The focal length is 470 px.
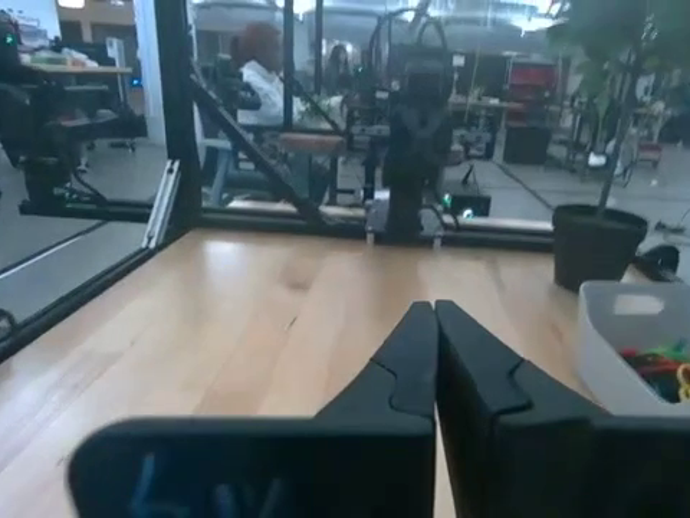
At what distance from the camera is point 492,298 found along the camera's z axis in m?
0.580

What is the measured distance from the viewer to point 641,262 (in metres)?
0.687

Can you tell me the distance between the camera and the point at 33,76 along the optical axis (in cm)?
75.9

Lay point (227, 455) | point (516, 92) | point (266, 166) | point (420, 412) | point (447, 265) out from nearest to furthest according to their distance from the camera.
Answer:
point (227, 455) < point (420, 412) < point (447, 265) < point (266, 166) < point (516, 92)

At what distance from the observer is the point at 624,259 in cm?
57.7

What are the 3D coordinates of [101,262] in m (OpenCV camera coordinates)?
(-0.325, 0.005, 0.652)

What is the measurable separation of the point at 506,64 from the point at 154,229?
3572 mm

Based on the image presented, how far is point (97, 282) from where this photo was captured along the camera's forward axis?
1.884 ft

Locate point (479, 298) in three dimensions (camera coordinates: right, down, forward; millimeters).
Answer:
(171, 50, 579)

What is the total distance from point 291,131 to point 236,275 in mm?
1412

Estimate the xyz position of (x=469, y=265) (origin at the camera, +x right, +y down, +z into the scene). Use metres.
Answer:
(0.188, 0.010, 0.689)

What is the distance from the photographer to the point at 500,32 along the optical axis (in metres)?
3.317

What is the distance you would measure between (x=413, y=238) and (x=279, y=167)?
9.74 inches

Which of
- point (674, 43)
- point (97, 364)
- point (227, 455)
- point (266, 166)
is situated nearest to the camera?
point (227, 455)

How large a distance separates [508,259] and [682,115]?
4.374 metres

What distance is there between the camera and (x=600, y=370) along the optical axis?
1.220ft

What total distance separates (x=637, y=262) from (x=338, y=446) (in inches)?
31.57

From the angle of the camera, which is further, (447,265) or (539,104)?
(539,104)

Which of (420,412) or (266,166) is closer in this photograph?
(420,412)

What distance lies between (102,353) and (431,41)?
21.85 inches

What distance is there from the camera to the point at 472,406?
71mm

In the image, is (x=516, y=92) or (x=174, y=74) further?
(x=516, y=92)

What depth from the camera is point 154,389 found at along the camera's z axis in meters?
0.392
